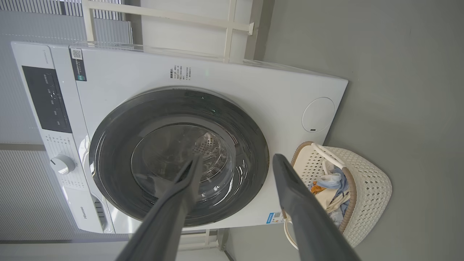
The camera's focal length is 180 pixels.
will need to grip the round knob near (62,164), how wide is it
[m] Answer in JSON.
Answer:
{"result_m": 0.056}
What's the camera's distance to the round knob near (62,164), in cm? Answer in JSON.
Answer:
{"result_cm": 44.3}
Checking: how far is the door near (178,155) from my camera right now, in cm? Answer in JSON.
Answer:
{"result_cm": 53.2}
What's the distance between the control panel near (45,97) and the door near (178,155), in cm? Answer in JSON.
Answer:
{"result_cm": 33.2}
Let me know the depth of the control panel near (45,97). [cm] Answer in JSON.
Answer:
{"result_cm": 37.9}
